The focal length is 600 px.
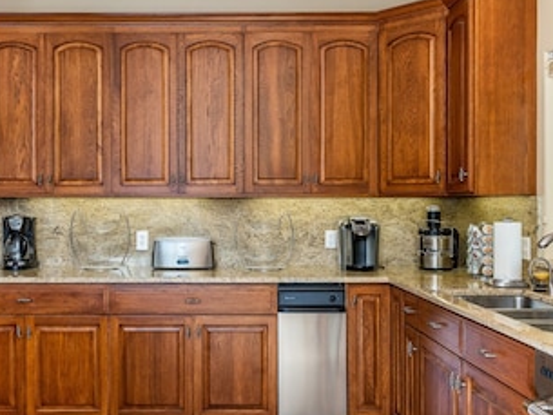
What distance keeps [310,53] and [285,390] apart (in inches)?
77.6

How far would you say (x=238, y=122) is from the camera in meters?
3.60

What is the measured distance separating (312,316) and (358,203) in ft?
3.13

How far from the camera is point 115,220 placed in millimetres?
3814

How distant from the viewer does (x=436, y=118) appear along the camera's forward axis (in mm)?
3449

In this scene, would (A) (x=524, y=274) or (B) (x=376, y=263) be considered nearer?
(A) (x=524, y=274)

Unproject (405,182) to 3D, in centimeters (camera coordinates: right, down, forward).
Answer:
(73, -15, 357)

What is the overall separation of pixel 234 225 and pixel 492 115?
166 cm

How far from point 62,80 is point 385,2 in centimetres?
212

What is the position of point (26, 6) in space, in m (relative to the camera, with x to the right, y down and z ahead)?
(-1.65, -1.32, 3.76)

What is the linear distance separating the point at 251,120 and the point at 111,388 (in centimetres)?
175

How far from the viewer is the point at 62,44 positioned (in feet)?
11.4

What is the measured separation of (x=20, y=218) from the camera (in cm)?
351

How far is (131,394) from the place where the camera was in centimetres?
327

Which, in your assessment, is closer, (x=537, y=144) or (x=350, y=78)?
(x=537, y=144)

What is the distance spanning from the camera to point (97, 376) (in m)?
3.23

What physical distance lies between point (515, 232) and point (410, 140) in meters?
0.84

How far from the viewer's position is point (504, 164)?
10.2 ft

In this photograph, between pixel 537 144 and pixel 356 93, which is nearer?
pixel 537 144

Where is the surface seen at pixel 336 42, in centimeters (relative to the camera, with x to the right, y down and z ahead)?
(35, -99, 365)

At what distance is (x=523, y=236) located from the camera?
10.4 feet
